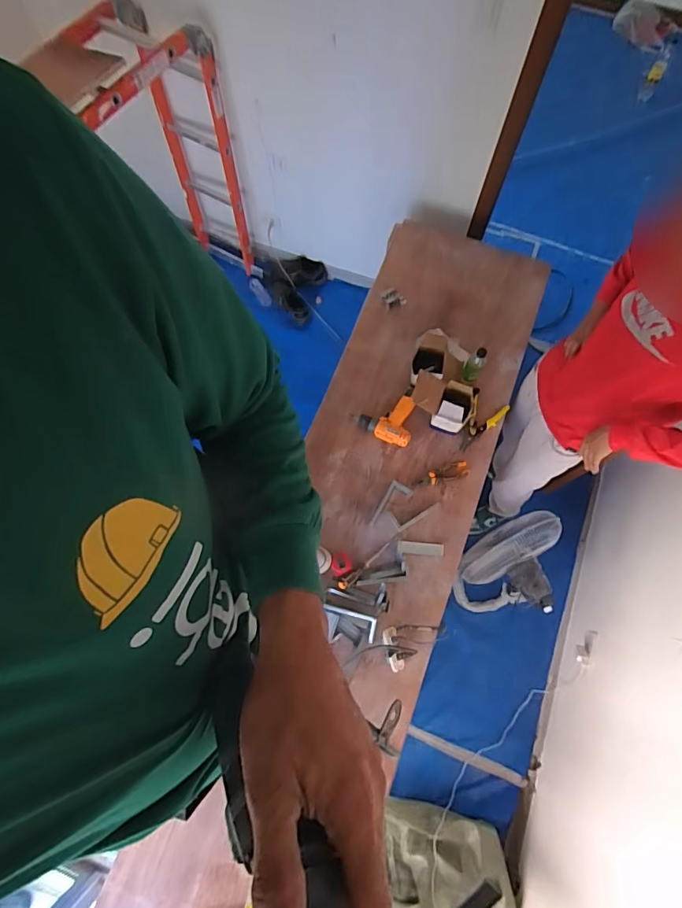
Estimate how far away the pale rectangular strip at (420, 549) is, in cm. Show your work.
Edge pixels: (397, 547), (444, 550)
Real span ≈ 14.7 cm
Span in the image = √((444 - 397)² + (550 - 547)²) = 47 px
Focal length ≈ 460 px
Distance = focal length · real span / span in the image = 460 · 14.7 / 47 = 143.9 cm
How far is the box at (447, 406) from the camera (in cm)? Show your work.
Edge pixels: (411, 394), (474, 414)
Real span ≈ 21.8 cm
Span in the image = √((474 - 411)² + (414 - 394)²) = 66 px
Distance = focal length · real span / span in the image = 460 · 21.8 / 66 = 151.9 cm
